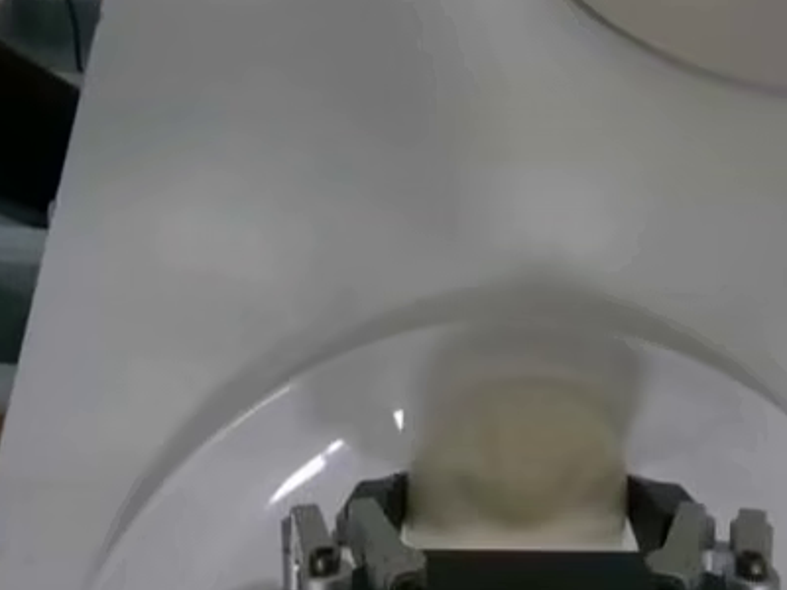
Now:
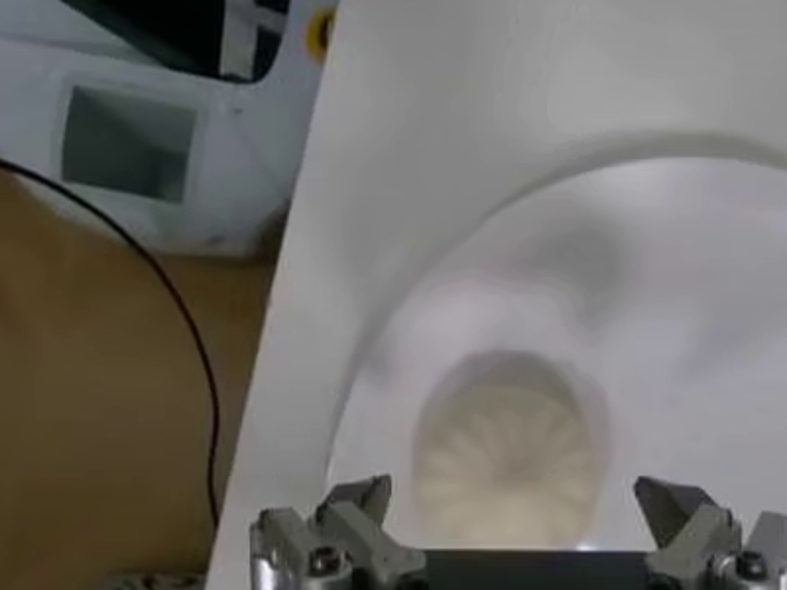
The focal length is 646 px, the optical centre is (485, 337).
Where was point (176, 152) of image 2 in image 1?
hidden
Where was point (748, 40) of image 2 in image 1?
[530, 173]
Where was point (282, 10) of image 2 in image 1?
hidden
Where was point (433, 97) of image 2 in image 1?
[175, 278]
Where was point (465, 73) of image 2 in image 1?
[210, 247]
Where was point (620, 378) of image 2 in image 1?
out of view
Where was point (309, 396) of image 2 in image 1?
out of view
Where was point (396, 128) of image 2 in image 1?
[131, 320]
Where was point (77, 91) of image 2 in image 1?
out of view
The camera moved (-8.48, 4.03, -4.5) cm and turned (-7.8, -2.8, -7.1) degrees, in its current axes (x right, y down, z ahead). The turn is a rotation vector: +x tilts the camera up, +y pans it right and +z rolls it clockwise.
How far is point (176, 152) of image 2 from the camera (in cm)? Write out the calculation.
In image 1: hidden, so can't triangulate
Depth ~ 83.9 cm
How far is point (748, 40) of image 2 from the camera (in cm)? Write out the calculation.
In image 1: (530, 173)
Lens distortion: small
Corrected for the turn = (530, 173) rotated by (7.8, 2.8, 7.1) degrees = (591, 84)
Parallax in x = 591 - 748 = -157 px
Pixels from centre = 591 - 485 = 106 px
Depth = (focal length * move right - pixels from centre * move ahead) / parallax = (646 * (-8.48) - 106 * (-4.5)) / (-157) = (-5478.08 - (-477)) / (-157) = -5001.08 / (-157) = 31.9 cm
